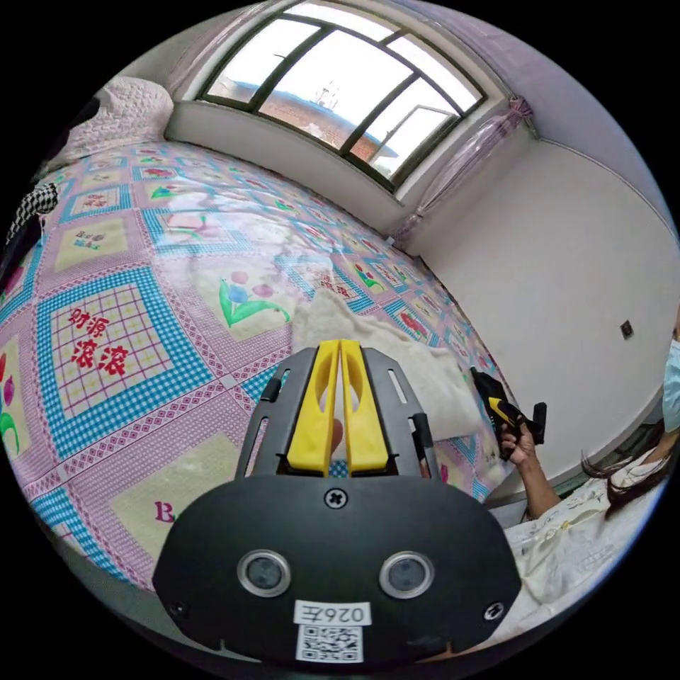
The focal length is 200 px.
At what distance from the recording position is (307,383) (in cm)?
9.3

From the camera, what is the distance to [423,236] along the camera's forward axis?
1703 millimetres

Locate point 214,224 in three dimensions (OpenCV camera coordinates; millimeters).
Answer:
(-322, -305, 379)

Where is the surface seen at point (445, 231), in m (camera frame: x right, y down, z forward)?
(1.025, -1.156, 1.649)

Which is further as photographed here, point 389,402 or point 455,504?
point 389,402

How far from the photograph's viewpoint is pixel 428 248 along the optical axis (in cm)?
183.3

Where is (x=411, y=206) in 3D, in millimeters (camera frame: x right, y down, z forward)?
(622, -1278, 1493)

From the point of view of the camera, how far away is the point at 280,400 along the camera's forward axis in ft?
0.269

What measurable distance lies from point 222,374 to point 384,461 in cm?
22.5

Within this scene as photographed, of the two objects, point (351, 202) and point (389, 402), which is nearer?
point (389, 402)

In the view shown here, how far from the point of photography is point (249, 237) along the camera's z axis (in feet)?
1.415

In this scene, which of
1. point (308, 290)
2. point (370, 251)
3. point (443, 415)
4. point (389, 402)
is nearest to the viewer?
point (389, 402)

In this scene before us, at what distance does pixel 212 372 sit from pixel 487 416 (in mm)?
898

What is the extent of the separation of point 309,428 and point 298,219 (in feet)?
2.807

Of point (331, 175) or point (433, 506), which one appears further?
point (331, 175)

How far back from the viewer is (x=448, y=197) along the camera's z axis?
4.355ft

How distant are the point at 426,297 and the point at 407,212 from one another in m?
1.036

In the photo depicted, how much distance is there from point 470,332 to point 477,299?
1.000 feet

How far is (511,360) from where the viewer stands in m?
1.111

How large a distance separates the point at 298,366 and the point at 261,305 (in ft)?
0.872

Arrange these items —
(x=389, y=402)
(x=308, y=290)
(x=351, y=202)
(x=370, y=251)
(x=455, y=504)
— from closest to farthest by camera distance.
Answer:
(x=455, y=504) → (x=389, y=402) → (x=308, y=290) → (x=370, y=251) → (x=351, y=202)

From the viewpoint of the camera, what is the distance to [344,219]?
123.5 centimetres

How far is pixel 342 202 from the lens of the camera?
56.98 inches
